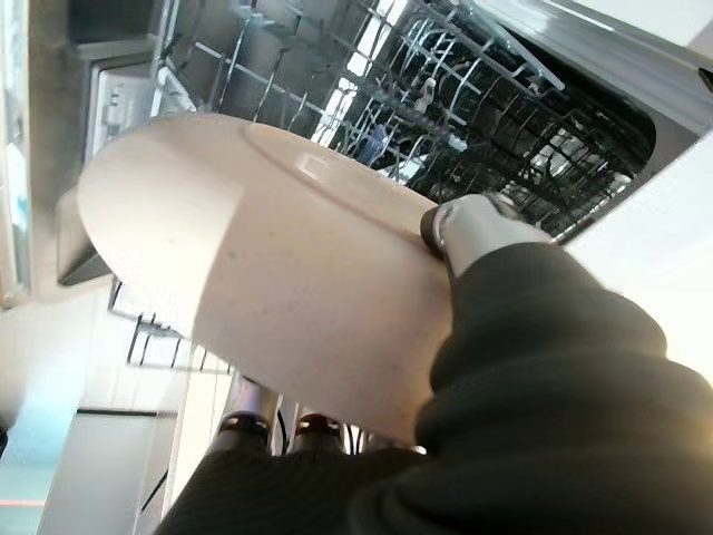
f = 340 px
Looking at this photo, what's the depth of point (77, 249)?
41.9 centimeters

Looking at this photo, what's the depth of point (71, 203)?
37.0 centimeters

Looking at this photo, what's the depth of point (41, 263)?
39.0 centimeters

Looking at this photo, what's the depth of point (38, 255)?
38.1 centimeters

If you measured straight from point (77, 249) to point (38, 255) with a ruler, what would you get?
4.2 centimeters

